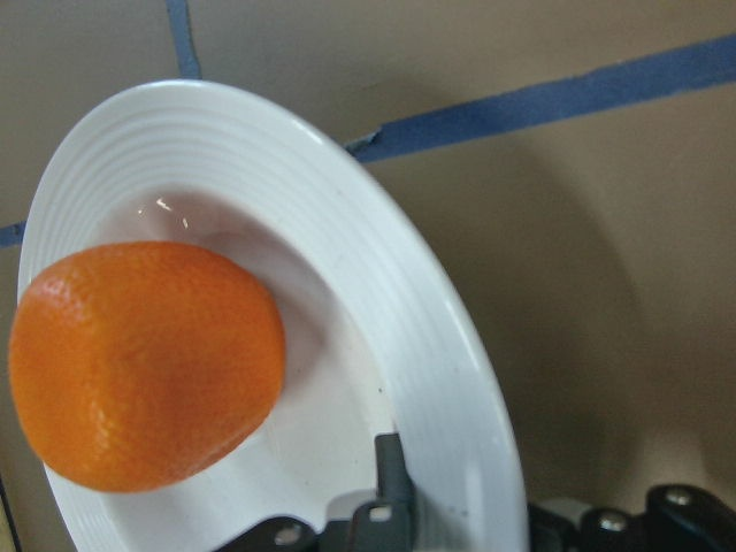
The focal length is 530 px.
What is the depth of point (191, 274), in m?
0.153
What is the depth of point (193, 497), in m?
0.221
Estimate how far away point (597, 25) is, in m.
0.124
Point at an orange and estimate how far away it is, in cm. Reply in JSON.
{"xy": [146, 344], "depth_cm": 13.5}
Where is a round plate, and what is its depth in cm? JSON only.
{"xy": [202, 163], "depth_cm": 14.5}
